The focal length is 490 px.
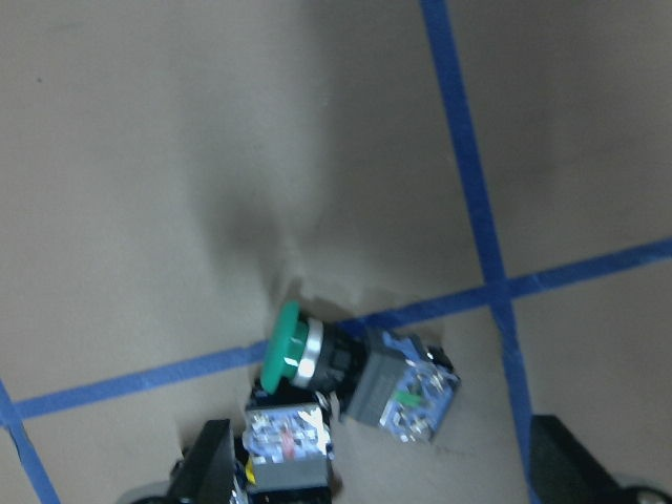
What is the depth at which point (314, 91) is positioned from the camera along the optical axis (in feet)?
0.660

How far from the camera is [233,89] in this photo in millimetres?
201

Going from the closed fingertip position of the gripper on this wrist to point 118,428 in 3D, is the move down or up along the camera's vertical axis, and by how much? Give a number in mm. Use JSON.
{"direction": "down", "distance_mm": 28}

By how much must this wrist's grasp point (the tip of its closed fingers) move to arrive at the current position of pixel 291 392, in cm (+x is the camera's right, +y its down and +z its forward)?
(-3.3, 0.2, 5.1)

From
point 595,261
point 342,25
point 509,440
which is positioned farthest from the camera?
point 509,440

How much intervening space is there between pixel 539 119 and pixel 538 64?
0.022 meters

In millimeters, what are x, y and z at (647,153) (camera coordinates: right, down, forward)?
(132, -43, 207)

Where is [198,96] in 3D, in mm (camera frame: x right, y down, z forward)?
(-58, -65, 201)

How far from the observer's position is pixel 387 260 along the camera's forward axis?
21.9cm

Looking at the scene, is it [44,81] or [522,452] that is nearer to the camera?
[44,81]

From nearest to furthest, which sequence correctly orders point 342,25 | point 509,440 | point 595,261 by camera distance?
point 342,25, point 595,261, point 509,440

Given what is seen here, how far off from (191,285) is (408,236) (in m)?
0.101

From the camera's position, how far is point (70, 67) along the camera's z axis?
0.651 ft

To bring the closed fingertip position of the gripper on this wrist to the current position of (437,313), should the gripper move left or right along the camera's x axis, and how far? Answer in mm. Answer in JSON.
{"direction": "right", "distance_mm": 33}

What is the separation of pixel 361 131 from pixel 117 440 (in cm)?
19.0

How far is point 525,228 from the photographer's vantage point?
8.46 inches

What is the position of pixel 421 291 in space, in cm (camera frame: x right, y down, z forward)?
(3.8, 1.7, 22.3)

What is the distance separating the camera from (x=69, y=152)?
0.678 feet

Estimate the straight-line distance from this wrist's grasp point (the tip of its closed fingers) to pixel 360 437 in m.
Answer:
0.089

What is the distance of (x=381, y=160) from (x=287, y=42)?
0.061 m

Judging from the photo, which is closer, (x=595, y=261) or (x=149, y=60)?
(x=149, y=60)

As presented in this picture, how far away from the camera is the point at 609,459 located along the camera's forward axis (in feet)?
0.799

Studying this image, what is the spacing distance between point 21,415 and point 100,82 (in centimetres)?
16.4

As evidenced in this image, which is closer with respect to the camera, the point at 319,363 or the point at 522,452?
the point at 319,363

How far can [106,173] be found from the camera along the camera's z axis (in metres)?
0.209

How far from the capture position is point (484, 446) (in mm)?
242

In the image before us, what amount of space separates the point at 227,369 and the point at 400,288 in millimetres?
91
